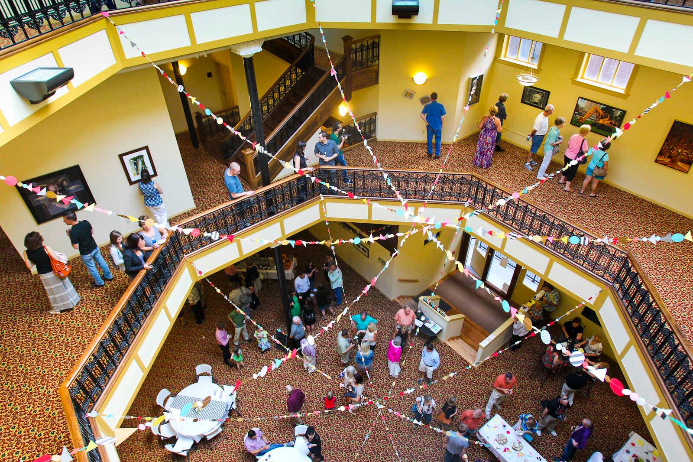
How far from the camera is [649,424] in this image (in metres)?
5.36

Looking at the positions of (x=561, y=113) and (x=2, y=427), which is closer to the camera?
(x=2, y=427)

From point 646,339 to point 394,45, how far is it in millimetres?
7679

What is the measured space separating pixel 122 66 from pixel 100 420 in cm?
492

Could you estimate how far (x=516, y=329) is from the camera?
9.55 meters

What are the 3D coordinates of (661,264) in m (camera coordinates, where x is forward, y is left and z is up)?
(6.75, -5.14, -0.55)

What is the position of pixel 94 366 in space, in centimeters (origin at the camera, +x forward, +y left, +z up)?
(480, 292, -157)

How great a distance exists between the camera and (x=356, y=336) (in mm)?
9586

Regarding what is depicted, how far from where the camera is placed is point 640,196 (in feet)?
27.3

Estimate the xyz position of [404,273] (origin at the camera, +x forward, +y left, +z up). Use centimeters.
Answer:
(1150, -162, -117)

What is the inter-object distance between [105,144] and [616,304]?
874 cm

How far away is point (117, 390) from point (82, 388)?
0.74 m

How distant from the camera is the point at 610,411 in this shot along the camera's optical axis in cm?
846

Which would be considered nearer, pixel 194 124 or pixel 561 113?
pixel 561 113

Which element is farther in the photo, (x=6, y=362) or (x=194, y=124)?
(x=194, y=124)

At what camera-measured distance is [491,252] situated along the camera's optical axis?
11.7m

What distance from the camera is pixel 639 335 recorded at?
217 inches

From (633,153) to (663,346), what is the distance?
458cm

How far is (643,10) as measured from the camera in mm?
5891

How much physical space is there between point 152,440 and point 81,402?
4.07 m

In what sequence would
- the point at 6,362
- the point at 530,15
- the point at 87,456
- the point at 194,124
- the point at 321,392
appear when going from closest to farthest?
the point at 87,456 → the point at 6,362 → the point at 530,15 → the point at 321,392 → the point at 194,124

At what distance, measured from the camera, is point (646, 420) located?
543cm

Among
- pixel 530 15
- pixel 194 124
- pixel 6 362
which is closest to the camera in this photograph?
pixel 6 362
